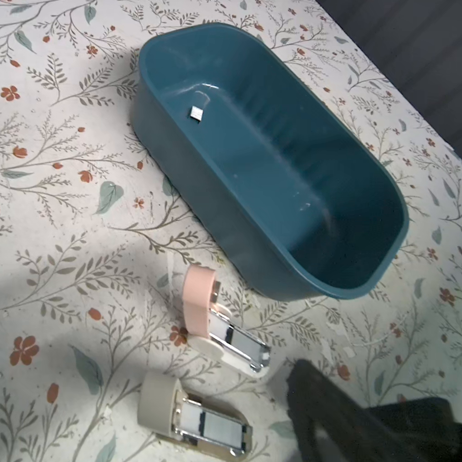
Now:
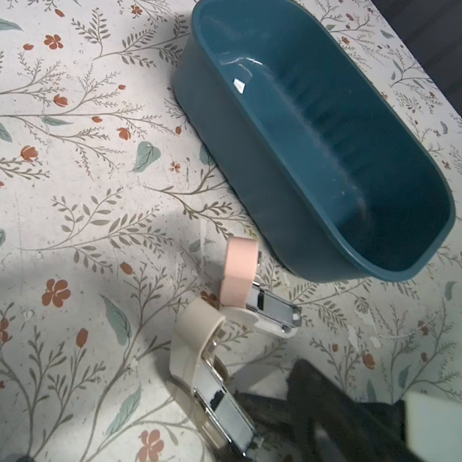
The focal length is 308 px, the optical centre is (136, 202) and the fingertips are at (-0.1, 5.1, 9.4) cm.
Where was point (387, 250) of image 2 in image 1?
[354, 257]
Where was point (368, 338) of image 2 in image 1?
[341, 349]
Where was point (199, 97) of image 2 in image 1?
[154, 132]
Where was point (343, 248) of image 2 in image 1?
[298, 273]
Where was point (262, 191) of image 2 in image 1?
[222, 218]
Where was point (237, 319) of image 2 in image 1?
[206, 351]
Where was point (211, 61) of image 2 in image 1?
[159, 102]
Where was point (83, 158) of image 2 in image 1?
[45, 207]
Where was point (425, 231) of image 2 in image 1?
[382, 239]
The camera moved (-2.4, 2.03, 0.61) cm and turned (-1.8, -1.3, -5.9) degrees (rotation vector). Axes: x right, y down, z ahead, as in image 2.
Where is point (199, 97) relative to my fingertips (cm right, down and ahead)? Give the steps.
Match in image 1: (154, 132)
Lens distortion: small
Without the rotation = (154, 132) rotated by (1.8, 1.3, 5.9) degrees = (169, 124)
Disparity in x = 169 - 199 = -30 px
Pixels from centre = 169 - 136 = 33 px
Depth = (focal length · move right - pixels from centre · move ahead) / disparity = (308 · (-2.4) - 33 · 0.61) / (-30) = (-739.2 - 20.13) / (-30) = -759.33 / (-30) = 25.3 cm
Right of the camera ≈ 5.2 cm
Down from the camera ≈ -8.1 cm
Offset = (right, down, depth) - fingertips = (5.2, -8.1, 25.3) - (-0.1, 5.1, 9.4) = (5.3, -13.2, 15.9) cm
If I closed now, would that point be between the fingertips? no
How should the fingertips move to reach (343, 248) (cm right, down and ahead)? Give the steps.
Match in image 1: (298, 273)
Lens distortion: small
Without the rotation = (298, 273) rotated by (1.8, 1.3, 5.9) degrees = (298, 280)
Disparity in x = 298 - 343 = -45 px
Pixels from centre = 298 - 136 = 162 px
Depth = (focal length · move right - pixels from centre · move ahead) / disparity = (308 · (-2.4) - 162 · 0.61) / (-45) = (-739.2 - 98.82) / (-45) = -838.02 / (-45) = 18.6 cm
Right of the camera ≈ 12.5 cm
Down from the camera ≈ 2.6 cm
Offset = (right, down, depth) - fingertips = (12.5, 2.6, 18.6) - (-0.1, 5.1, 9.4) = (12.6, -2.5, 9.2) cm
If I closed now, would that point be between the fingertips? no
